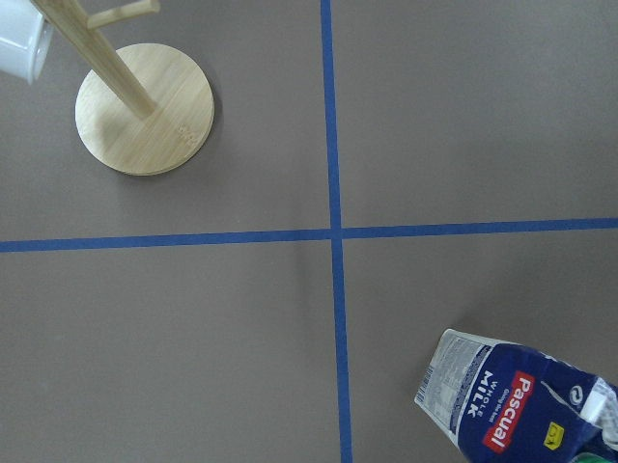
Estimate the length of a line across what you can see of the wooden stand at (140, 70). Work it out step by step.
True size ≈ 10.3 cm
Edge pixels: (79, 92), (185, 55)
Size in pixels = √((185 − 79)² + (92 − 55)²) = 112 px
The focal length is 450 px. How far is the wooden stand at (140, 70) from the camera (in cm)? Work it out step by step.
Distance from the camera = focal length × true size / size in pixels = 450 × 10.3 / 112 = 41.4 cm
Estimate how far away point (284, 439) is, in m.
0.385
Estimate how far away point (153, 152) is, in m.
0.406
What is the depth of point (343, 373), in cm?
39.3
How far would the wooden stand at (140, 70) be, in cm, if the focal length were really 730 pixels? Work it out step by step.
Distance from the camera = focal length × true size / size in pixels = 730 × 10.3 / 112 = 67.1 cm
